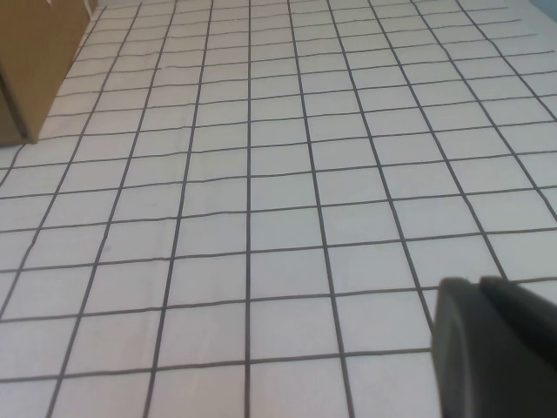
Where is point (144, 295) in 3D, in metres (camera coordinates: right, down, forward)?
(-0.075, 0.048, 0.311)

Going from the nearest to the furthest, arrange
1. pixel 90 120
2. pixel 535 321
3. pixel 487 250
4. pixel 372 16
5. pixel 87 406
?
pixel 535 321 → pixel 87 406 → pixel 487 250 → pixel 90 120 → pixel 372 16

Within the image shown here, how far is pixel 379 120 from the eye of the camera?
43.6 cm

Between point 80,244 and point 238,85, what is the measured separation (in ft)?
0.75

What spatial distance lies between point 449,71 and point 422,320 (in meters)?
0.29

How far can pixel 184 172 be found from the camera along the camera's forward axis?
15.85 inches

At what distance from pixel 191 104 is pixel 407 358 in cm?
31.4

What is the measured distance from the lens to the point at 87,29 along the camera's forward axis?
650 millimetres

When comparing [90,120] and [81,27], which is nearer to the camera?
[90,120]

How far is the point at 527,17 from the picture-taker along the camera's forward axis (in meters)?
0.56

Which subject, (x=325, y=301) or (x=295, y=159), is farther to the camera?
(x=295, y=159)

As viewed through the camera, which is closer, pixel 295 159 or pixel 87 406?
pixel 87 406

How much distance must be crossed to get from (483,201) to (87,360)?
0.858ft

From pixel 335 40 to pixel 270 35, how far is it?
0.248ft

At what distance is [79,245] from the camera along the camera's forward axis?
350 millimetres

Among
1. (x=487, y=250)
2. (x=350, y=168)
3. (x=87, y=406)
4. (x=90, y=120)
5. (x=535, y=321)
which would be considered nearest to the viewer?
(x=535, y=321)

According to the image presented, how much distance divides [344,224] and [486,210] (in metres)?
0.09

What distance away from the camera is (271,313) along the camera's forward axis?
293mm

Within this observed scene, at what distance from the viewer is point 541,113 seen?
42.4 centimetres

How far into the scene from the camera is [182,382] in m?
0.27

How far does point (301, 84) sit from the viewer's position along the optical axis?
0.49m

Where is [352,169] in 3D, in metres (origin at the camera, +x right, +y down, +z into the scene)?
(0.060, -0.034, 0.388)

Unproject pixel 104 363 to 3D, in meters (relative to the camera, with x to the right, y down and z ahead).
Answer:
(-0.088, 0.078, 0.278)
